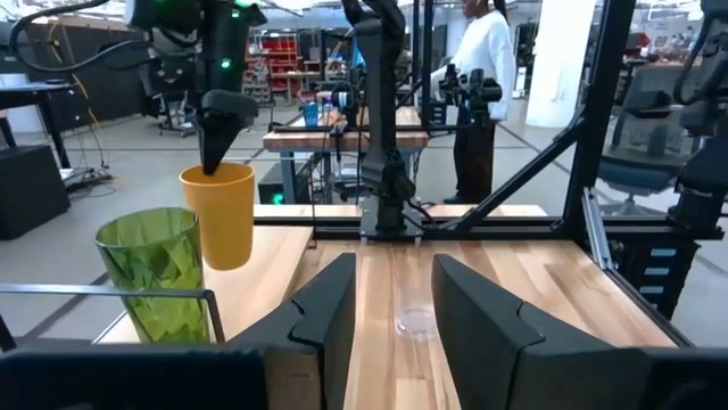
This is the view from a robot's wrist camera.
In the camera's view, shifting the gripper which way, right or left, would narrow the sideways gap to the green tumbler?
left
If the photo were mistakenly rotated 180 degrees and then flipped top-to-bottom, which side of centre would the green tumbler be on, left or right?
right
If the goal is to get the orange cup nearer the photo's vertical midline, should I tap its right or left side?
left
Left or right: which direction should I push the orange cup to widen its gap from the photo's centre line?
left
